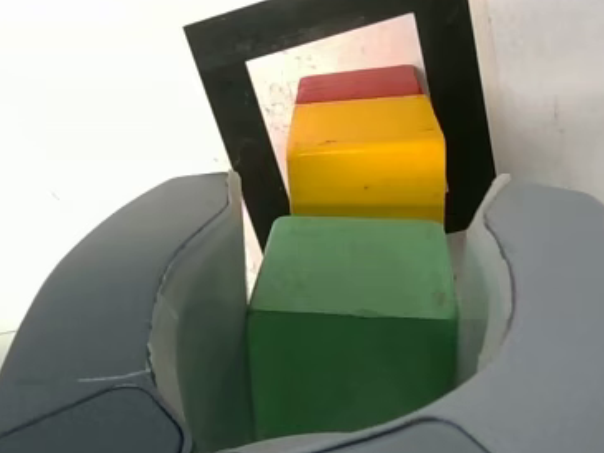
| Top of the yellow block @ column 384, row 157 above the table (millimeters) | 82 |
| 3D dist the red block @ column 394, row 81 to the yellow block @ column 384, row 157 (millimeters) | 64 |
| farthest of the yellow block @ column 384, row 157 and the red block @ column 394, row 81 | red block |
